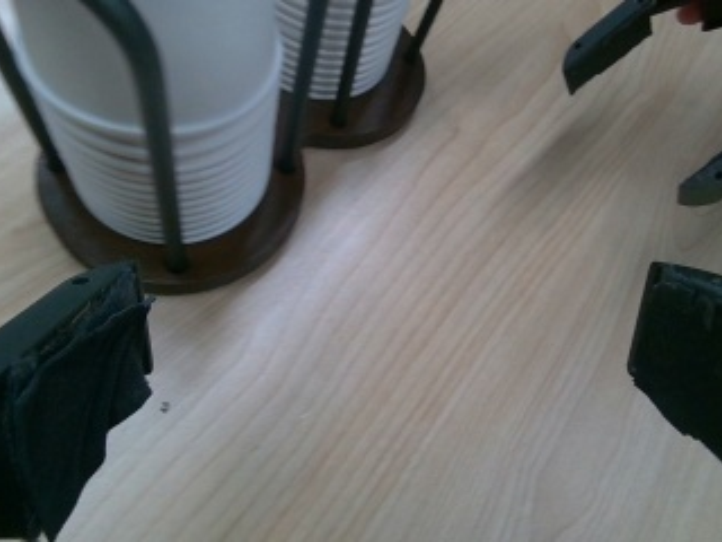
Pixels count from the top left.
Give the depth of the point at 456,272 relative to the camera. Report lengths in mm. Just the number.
222
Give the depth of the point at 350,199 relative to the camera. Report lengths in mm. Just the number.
226
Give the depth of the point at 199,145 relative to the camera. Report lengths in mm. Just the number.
138
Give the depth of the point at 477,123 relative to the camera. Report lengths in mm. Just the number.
268
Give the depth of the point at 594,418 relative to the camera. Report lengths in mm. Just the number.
207
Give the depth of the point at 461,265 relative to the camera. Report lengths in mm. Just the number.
225
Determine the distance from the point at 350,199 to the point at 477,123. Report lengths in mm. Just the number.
92
